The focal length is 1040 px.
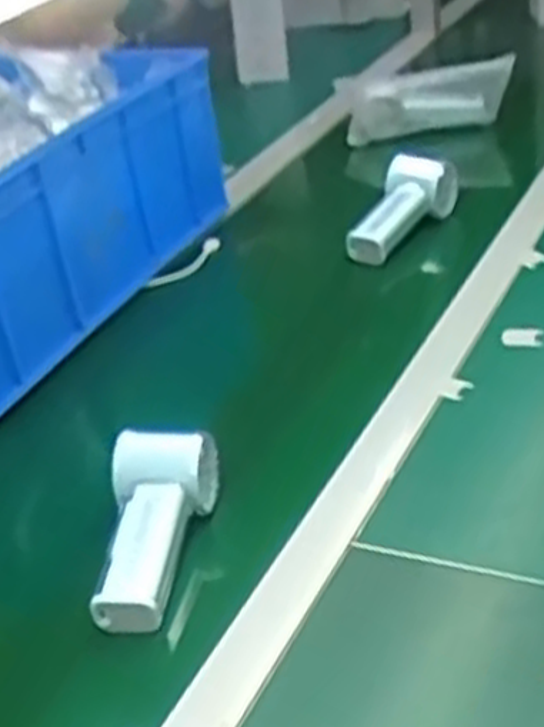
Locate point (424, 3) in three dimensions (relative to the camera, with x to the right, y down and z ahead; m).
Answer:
(0.292, -0.669, 2.046)

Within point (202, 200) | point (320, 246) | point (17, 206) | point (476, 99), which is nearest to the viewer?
point (17, 206)

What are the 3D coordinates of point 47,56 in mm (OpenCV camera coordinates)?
(-230, -315, 1176)

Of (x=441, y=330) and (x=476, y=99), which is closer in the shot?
(x=441, y=330)

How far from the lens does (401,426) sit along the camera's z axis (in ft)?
3.42

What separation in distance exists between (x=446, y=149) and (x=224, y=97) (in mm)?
482

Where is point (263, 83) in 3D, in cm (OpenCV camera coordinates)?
(-0.8, -41.9, 166.5)

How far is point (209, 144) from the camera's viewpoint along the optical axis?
113.2 centimetres

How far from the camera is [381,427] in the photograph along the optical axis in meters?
1.08

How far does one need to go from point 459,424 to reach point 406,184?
25.6 centimetres

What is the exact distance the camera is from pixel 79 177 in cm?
96.7

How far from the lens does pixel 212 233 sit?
3.754 ft

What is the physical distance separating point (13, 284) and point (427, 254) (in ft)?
1.56

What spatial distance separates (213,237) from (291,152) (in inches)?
16.08

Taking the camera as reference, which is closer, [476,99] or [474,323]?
[474,323]

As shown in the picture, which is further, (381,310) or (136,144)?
(381,310)

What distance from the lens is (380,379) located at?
1.29m

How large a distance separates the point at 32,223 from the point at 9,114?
278 mm

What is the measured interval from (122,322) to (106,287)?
5.8 centimetres

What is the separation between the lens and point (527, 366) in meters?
1.00

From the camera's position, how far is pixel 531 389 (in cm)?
100.6

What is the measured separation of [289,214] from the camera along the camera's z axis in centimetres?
159.2

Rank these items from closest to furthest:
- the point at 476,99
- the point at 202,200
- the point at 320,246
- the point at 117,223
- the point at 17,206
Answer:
the point at 17,206 → the point at 117,223 → the point at 202,200 → the point at 476,99 → the point at 320,246
